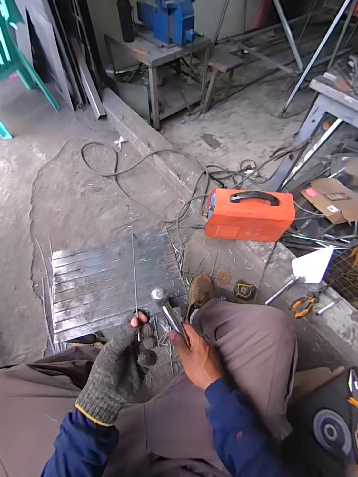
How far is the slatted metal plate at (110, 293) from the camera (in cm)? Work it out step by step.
Opposite edges: (51, 303), (178, 267)
Real span: about 37.3 cm
Span in the image = sqrt((178 - 51)^2 + (303 - 267)^2) = 132 px
Focal length: about 210 px
Distance from the camera = focal length * real span / span in the image = 210 * 37.3 / 132 = 59.3 cm
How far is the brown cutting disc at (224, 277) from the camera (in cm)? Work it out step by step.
Opposite edges: (215, 278), (231, 278)
Real span: about 7.5 cm
Span in the image = 231 - 215 = 16 px
Distance from the camera = focal length * real span / span in the image = 210 * 7.5 / 16 = 98.4 cm
